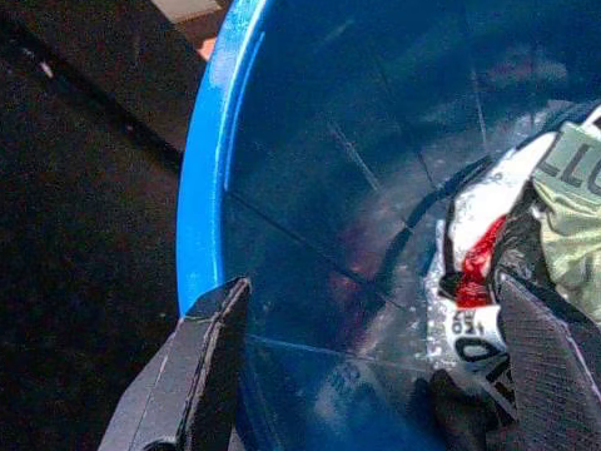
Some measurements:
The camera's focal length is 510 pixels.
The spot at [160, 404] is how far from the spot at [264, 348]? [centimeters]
approximately 9.3 centimeters
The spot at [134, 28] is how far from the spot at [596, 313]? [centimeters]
approximately 30.5 centimeters
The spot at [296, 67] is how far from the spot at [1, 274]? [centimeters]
approximately 14.2 centimeters
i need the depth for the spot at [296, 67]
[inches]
approximately 6.7 inches
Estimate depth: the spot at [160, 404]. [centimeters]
approximately 7.3 centimeters
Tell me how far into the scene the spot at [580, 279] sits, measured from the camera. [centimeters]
approximately 24.9 centimeters
